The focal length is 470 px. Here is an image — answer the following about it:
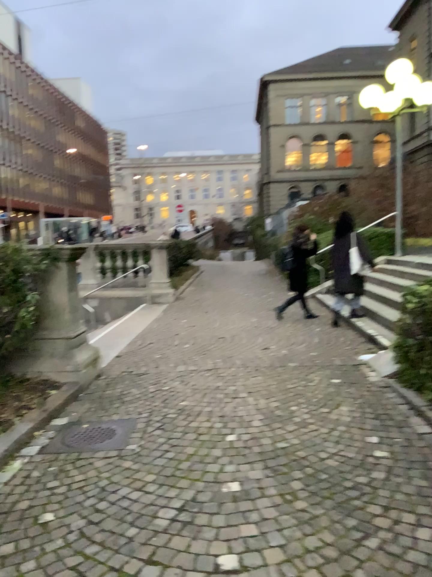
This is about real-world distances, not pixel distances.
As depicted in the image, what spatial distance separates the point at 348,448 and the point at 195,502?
114cm

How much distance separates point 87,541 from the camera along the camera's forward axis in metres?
2.28

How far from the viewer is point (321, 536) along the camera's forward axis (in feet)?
7.26

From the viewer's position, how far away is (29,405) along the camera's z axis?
4.20m

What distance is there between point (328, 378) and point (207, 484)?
2.25 meters

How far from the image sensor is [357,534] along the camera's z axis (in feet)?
7.31

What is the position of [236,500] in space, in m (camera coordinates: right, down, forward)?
(0.12, 1.20, 2.59)

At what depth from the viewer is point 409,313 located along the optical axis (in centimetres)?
450

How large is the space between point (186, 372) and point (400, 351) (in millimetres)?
2135

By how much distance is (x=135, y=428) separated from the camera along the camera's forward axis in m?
3.64

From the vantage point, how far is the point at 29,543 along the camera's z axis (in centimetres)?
230

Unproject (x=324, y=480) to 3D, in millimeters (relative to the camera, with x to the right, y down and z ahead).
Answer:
(638, 1156, 2754)

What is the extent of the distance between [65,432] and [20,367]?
4.70 feet

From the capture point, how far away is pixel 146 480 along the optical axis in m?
2.87

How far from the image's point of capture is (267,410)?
3922 mm

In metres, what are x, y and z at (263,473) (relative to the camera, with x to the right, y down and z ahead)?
(0.29, 1.17, 2.87)

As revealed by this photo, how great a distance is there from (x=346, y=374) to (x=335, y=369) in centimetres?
19
